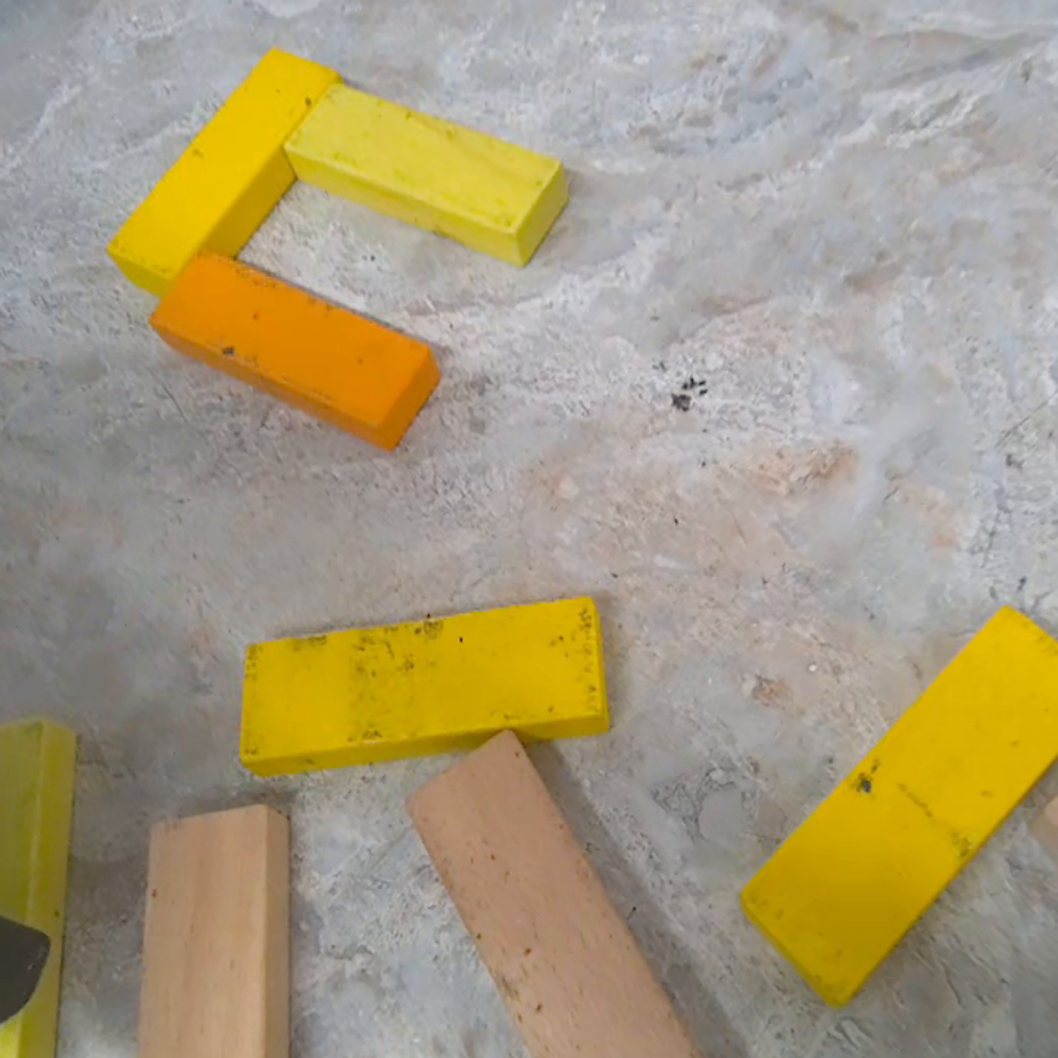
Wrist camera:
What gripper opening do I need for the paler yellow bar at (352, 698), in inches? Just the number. 1.2
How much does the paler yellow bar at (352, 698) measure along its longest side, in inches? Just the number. 3.6
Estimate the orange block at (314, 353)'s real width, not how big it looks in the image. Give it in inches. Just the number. 1.2
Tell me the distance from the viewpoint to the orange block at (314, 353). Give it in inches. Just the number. 11.4
